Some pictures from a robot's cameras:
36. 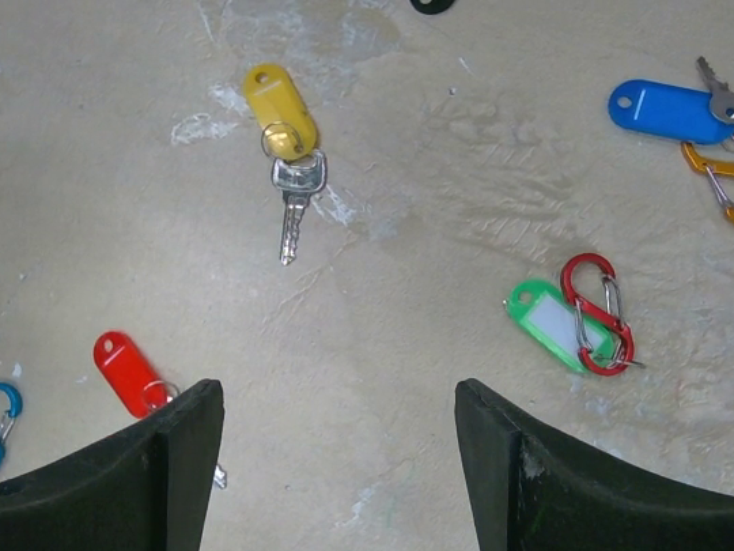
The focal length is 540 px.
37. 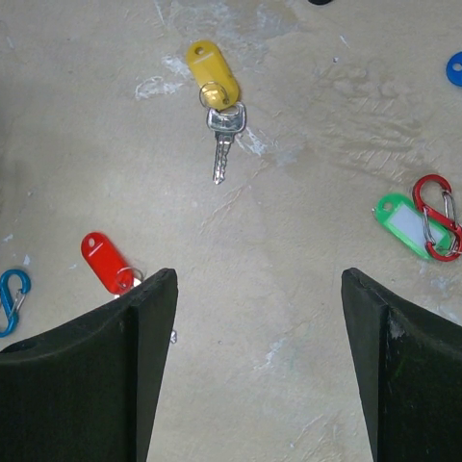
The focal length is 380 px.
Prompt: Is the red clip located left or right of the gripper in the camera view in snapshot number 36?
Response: right

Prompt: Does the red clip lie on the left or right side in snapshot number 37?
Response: right

